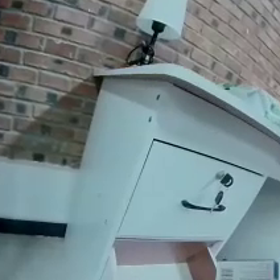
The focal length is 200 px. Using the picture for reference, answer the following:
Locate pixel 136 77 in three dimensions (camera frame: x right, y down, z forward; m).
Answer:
(-0.006, -0.118, 0.381)

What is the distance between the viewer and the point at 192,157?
13.45 inches

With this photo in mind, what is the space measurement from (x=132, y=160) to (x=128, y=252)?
23.9 centimetres

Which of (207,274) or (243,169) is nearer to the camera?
(243,169)

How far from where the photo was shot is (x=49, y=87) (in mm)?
741

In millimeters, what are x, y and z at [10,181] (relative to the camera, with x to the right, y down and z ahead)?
(-543, 150, 727)

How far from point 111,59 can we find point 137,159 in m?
0.613

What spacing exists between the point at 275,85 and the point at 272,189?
2.266 ft

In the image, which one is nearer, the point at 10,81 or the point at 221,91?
the point at 221,91

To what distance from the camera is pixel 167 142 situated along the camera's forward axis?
318 millimetres

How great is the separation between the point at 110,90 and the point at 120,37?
327 mm

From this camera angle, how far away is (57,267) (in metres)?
0.688

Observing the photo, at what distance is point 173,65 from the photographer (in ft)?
0.751

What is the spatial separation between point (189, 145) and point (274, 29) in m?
1.215

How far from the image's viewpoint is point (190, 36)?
2.933 feet

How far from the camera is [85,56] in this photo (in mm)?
761

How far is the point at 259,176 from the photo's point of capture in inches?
17.19

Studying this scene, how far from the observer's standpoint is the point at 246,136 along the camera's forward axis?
0.377 m

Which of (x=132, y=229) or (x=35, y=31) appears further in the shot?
(x=35, y=31)

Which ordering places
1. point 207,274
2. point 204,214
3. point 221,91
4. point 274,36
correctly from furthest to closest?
point 274,36, point 207,274, point 204,214, point 221,91

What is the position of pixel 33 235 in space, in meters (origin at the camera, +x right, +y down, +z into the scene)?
(-0.508, 0.431, 0.790)

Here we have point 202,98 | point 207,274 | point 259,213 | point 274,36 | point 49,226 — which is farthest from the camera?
point 274,36
